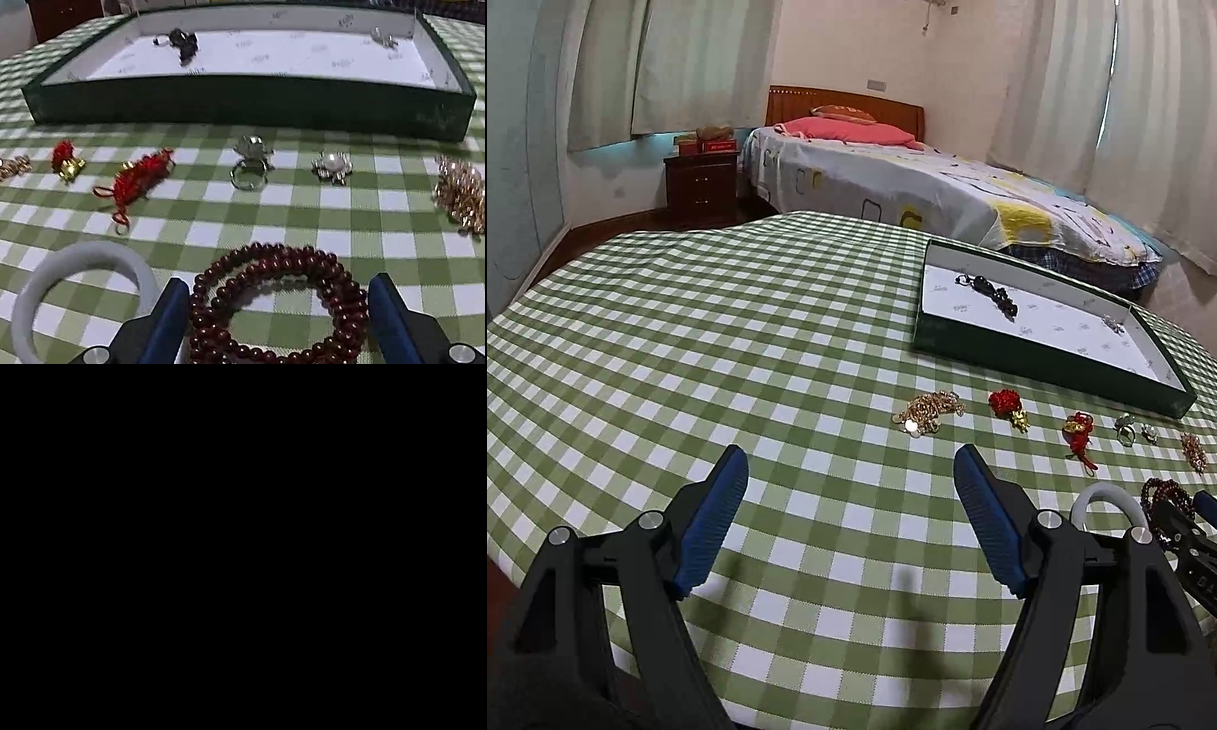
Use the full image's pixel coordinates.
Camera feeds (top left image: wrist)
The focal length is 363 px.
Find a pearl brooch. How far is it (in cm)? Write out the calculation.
Position in the image: (332, 167)
Endpoints: (312, 164), (352, 170)
Span in pixels = sqrt((352 - 312)^2 + (170 - 164)^2) = 40 px
True span: about 2.1 cm
Distance = focal length * true span / span in pixels = 363 * 2.1 / 40 = 19.1 cm
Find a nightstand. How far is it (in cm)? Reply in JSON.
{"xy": [66, 2], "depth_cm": 164.1}
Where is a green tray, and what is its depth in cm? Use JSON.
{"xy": [252, 103], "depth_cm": 21.2}
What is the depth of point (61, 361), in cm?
11.1
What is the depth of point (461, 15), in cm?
81.9
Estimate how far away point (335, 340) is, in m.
0.115
